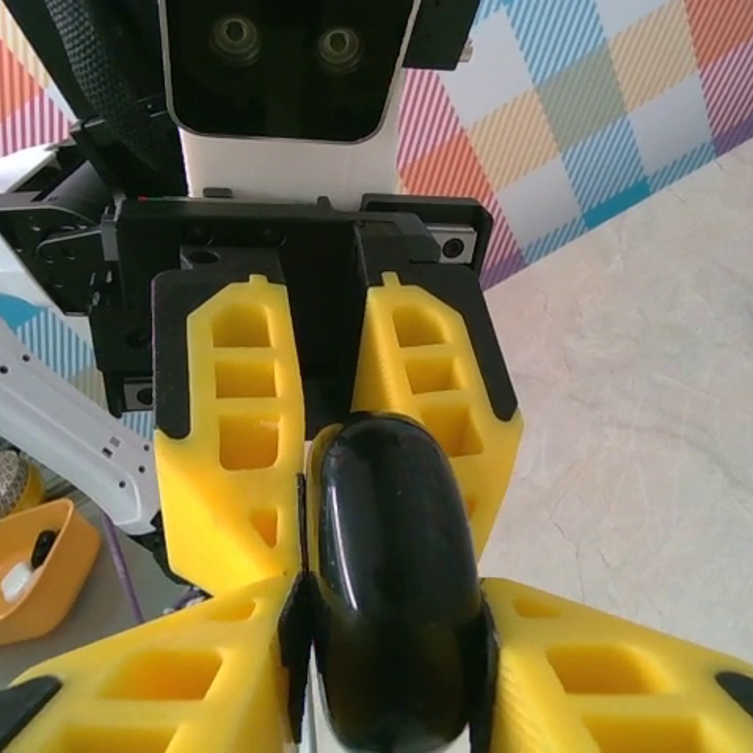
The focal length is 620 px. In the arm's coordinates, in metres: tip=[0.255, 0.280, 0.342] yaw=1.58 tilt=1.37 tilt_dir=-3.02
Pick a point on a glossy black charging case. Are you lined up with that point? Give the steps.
Glossy black charging case: pixel (389, 526)
Spot straight below the gripper: (383, 611)
Error right in the image ≈ 0.012 m
Error up in the image ≈ -0.002 m
Image right, in the arm's axes = (cos(yaw), sin(yaw)) = (cos(1.58), sin(1.58)) = (-0.009, 1.000)
Image up, in the arm's axes = (-sin(yaw), cos(yaw)) = (-1.000, -0.009)
Move = error right · image right + error up · image up = 0.012 · (-0.009, 1.000) + (-0.002) · (-1.000, -0.009) = (0.002, 0.012) m
New position = tip + move = (0.255, 0.280) + (0.002, 0.012) = (0.257, 0.292) m
Distance to move = √(0.002² + 0.012²) = 0.012 m
Lined up (within 0.02 m)? 0.012 < 0.02, so yes
